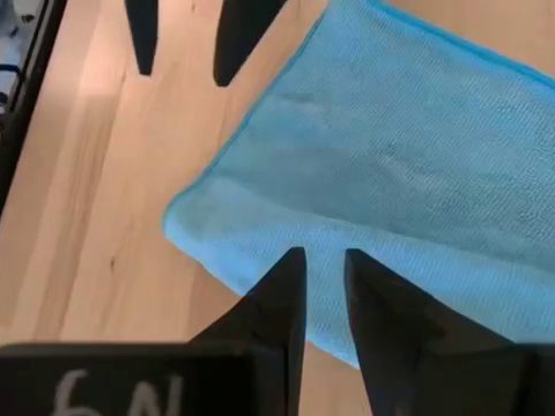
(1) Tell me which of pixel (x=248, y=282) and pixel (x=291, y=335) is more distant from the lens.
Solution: pixel (x=248, y=282)
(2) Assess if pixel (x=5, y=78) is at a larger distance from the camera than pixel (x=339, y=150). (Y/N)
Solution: Y.
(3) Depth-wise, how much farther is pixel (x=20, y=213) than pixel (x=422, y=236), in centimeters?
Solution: 10.9
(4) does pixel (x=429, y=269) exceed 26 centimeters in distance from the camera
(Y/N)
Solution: N.
